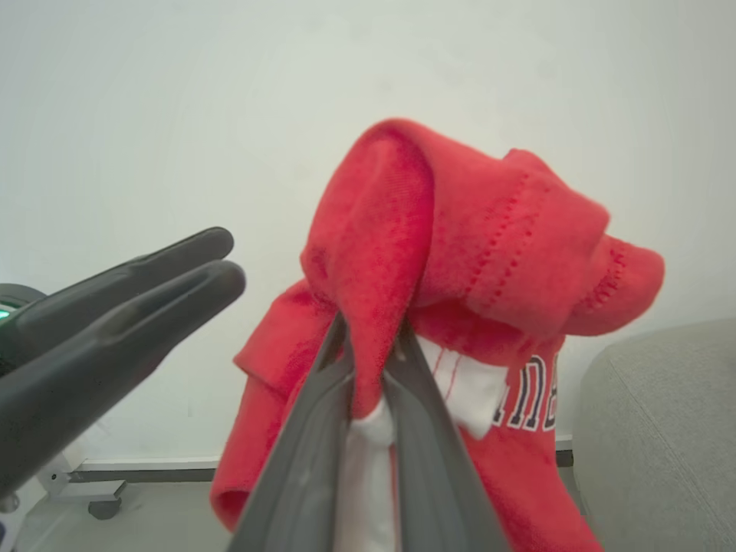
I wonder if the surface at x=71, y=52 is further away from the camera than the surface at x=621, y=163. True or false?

true

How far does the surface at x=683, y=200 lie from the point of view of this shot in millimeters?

Somewhere near 502 mm.

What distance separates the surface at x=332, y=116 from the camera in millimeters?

Depth: 572 mm.

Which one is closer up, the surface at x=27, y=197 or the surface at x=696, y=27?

Should be the surface at x=696, y=27.

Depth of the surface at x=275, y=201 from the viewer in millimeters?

Close to 626 mm.

